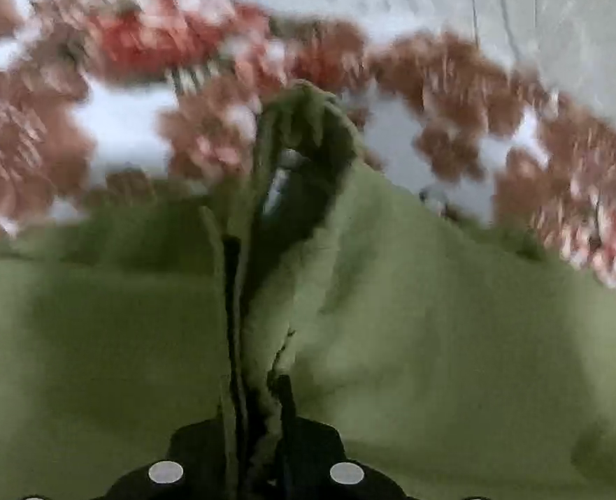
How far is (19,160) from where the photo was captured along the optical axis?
296 mm

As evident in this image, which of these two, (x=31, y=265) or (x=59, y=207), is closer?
(x=31, y=265)

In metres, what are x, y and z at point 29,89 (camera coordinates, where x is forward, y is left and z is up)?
(0.317, 0.250, 0.157)

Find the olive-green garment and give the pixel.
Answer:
(442, 343)

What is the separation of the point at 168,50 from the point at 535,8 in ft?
1.52

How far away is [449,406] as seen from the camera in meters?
0.23

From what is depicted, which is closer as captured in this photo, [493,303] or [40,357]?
[40,357]

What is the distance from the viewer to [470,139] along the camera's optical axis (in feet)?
1.49

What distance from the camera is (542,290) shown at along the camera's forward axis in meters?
0.29

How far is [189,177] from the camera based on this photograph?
332 millimetres

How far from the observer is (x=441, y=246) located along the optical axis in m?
0.28

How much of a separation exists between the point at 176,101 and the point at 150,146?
0.05m

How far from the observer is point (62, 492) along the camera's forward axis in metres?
0.18

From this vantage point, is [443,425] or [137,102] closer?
[443,425]

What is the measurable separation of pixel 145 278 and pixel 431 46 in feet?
1.43

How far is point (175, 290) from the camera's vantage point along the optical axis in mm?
257

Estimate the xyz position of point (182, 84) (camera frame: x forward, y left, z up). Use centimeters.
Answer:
(36.6, 11.1, 15.6)
